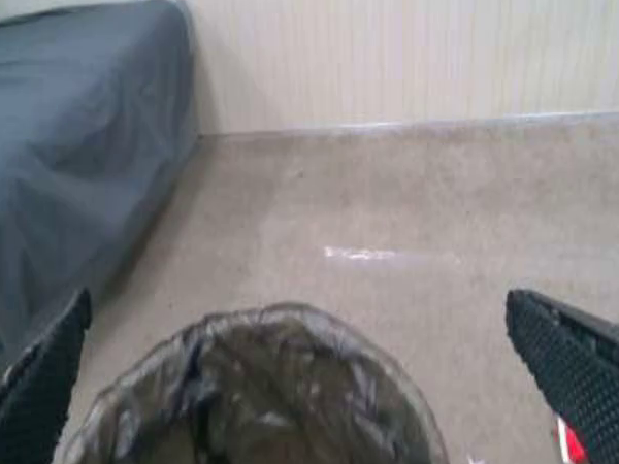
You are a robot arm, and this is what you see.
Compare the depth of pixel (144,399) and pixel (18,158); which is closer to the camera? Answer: Pixel (144,399).
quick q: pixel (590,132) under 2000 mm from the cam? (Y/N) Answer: Y.
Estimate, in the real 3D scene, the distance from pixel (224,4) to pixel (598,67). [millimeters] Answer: 834 mm.
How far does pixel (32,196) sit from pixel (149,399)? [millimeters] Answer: 420 mm.
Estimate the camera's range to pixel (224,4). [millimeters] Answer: 1237 mm.
